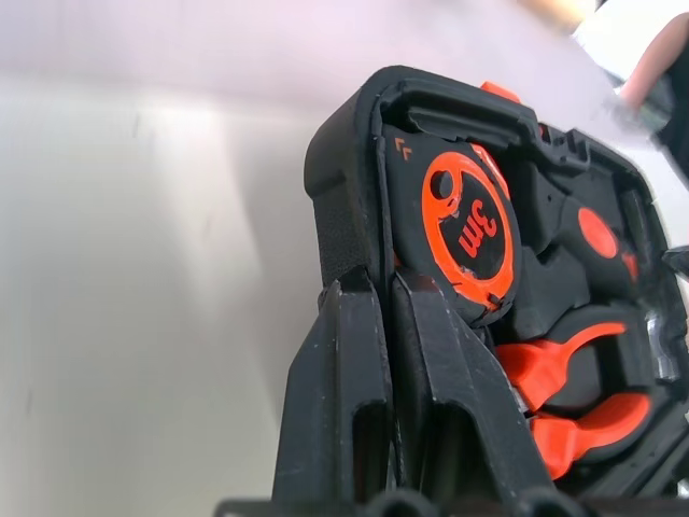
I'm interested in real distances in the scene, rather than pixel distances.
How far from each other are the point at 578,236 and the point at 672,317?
89mm

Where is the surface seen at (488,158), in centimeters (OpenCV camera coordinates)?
(4.7, -3.3, 13.8)

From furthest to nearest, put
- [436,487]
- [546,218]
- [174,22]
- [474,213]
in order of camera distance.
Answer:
[174,22], [546,218], [474,213], [436,487]

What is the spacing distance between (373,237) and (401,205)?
14 millimetres

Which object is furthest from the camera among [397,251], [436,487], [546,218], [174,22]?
[174,22]

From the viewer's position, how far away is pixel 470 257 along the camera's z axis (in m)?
0.118

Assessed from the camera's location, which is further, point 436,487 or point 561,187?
point 561,187

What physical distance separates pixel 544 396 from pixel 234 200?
0.128 metres

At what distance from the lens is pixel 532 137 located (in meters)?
0.155

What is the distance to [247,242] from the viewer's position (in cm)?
16.0

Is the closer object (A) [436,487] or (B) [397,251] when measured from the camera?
(A) [436,487]

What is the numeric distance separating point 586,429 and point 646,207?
13.7cm

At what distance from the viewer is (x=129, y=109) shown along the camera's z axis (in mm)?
161

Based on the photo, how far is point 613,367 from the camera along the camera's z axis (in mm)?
165

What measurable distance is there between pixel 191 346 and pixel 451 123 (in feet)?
0.357

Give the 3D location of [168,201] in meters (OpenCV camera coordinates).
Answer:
(-0.063, -0.021, 0.152)

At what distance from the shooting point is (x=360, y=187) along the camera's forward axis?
9.8 cm

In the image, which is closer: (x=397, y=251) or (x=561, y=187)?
(x=397, y=251)

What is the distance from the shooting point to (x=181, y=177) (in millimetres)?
158

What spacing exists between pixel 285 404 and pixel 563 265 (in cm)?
13.5

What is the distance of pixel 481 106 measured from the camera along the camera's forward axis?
139 mm

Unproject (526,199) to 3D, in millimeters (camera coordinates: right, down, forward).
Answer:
(67, -22, 156)

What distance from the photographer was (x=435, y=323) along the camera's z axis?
7.0cm
